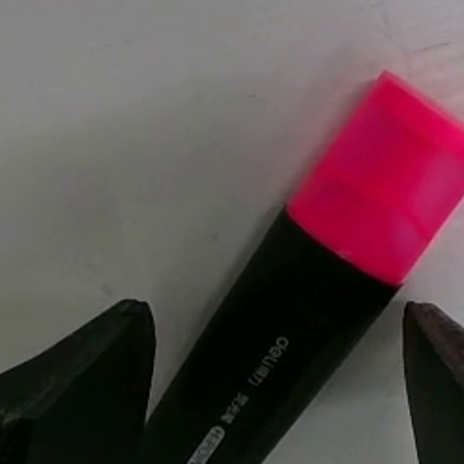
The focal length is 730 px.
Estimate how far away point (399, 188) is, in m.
0.132
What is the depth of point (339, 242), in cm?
13.5
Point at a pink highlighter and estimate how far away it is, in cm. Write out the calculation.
Pixel: (328, 274)
Edges: (242, 272), (351, 350)
Apparent size = √((351 - 242)² + (350 - 272)²) = 134 px
Physical size ≈ 2.6 cm
Depth = focal length · physical size / apparent size = 730 · 2.6 / 134 = 14.2 cm
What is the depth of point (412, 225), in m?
0.134
